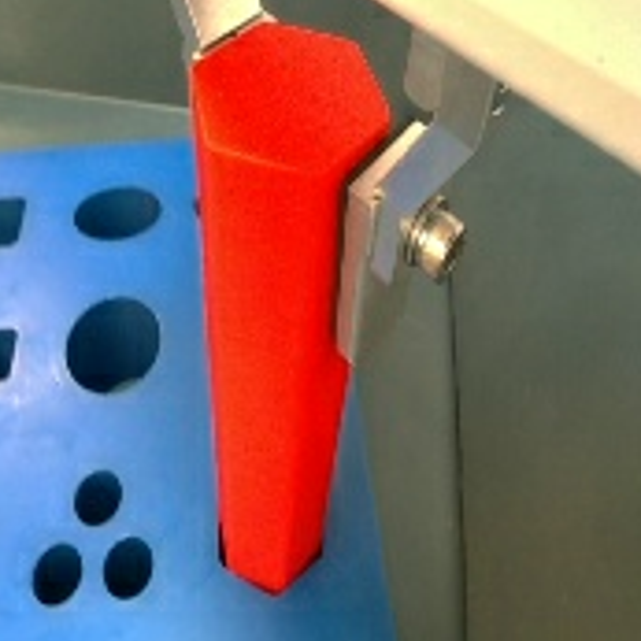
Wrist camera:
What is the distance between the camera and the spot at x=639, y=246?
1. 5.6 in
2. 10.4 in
2.

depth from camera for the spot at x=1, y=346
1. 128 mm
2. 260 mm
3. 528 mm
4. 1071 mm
2.

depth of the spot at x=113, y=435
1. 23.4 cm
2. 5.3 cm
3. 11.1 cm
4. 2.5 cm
1.

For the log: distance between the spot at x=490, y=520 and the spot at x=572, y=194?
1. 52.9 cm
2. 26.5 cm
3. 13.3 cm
3.

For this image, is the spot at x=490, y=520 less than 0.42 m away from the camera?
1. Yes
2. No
1.

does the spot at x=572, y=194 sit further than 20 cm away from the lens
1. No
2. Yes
2.

